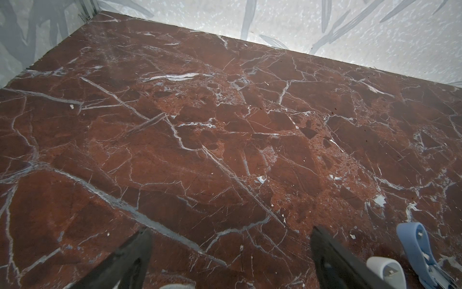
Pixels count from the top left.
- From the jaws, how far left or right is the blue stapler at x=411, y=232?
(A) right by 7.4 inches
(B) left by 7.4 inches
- (A) right by 7.4 inches
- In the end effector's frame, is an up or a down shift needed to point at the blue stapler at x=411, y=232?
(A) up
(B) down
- (B) down
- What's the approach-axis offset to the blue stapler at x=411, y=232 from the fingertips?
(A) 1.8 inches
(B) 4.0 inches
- (A) 1.8 inches
